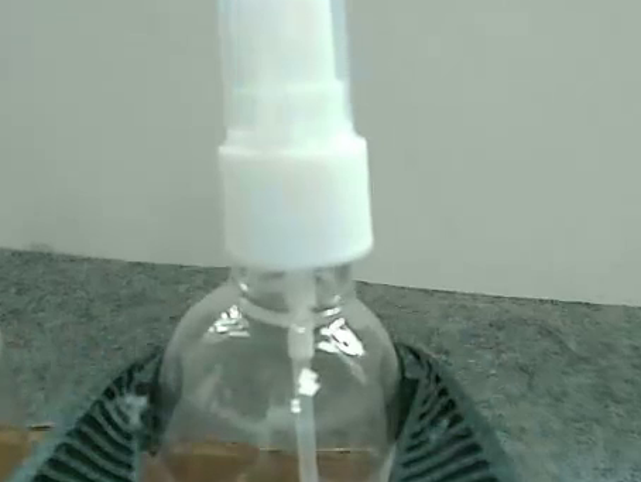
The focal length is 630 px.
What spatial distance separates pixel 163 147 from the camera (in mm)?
301

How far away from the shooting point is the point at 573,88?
27.3 cm

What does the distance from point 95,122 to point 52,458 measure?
0.239 metres

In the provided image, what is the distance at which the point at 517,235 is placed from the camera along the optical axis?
1.001 ft

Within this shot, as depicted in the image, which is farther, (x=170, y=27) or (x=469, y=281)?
(x=469, y=281)

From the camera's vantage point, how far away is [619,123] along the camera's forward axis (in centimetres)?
27.8

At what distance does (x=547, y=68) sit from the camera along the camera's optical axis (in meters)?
0.271

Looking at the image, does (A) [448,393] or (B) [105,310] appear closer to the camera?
(A) [448,393]

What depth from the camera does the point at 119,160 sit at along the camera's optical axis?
1.006 ft

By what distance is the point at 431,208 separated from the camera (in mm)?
303

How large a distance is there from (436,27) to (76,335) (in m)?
0.200

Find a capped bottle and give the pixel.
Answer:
(291, 382)

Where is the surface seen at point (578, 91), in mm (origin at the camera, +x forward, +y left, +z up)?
(274, -109, 63)

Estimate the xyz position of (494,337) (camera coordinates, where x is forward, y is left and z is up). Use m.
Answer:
(0.282, -0.076, -0.042)

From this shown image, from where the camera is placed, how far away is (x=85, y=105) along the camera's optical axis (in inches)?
11.65

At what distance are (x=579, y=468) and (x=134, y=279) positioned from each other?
21.0cm

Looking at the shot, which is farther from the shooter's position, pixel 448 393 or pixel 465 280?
pixel 465 280

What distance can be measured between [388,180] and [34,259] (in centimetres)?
18.6
